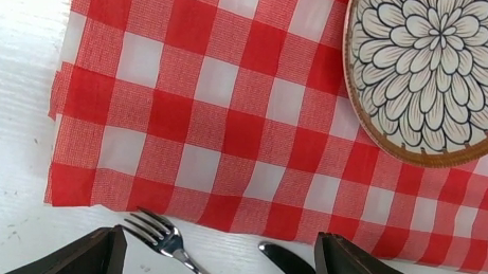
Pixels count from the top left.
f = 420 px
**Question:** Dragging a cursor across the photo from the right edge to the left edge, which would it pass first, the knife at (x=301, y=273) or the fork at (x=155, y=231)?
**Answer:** the knife

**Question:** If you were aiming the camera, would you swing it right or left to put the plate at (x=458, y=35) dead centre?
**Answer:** right

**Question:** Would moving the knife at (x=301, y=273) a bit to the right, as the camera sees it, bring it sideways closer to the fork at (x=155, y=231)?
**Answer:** no

